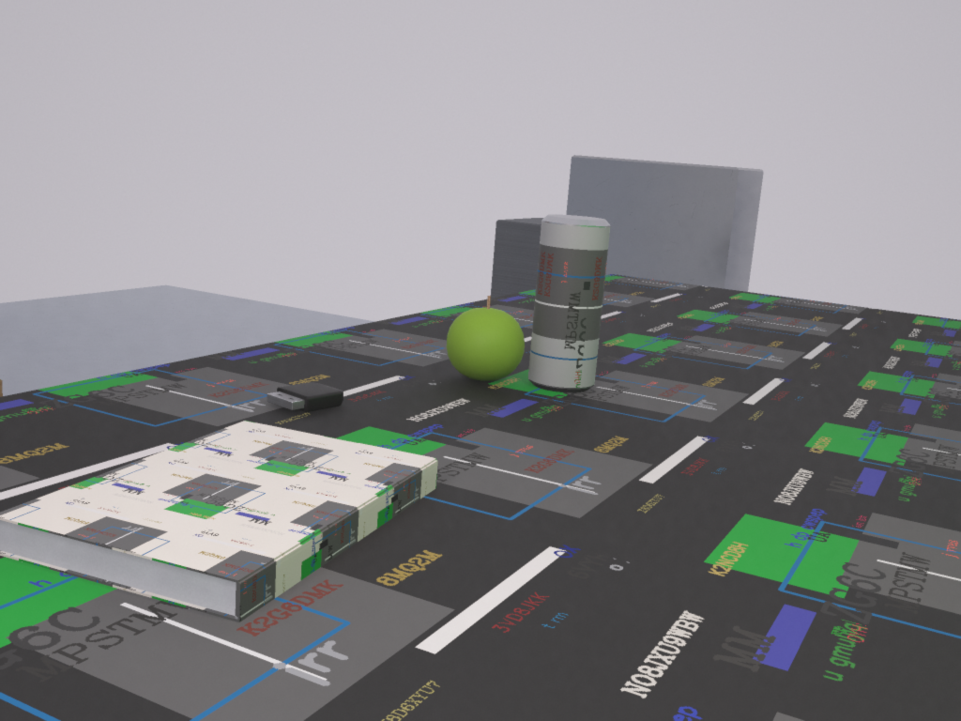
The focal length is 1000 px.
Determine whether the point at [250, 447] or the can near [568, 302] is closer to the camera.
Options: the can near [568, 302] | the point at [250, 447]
the point at [250, 447]
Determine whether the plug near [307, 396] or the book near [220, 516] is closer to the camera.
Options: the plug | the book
the book
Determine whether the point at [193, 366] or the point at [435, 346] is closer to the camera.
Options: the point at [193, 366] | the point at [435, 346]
the point at [193, 366]
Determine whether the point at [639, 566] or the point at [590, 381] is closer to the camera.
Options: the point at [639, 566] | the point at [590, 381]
the point at [639, 566]
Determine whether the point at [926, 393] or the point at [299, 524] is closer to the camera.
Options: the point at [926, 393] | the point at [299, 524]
the point at [299, 524]
